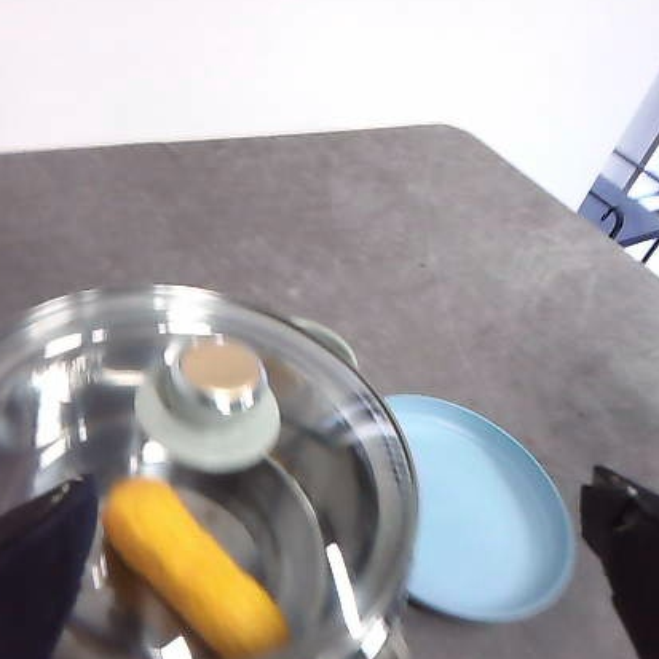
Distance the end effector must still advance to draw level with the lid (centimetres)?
30.1 cm.
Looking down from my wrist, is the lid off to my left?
Yes.
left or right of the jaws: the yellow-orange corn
Left.
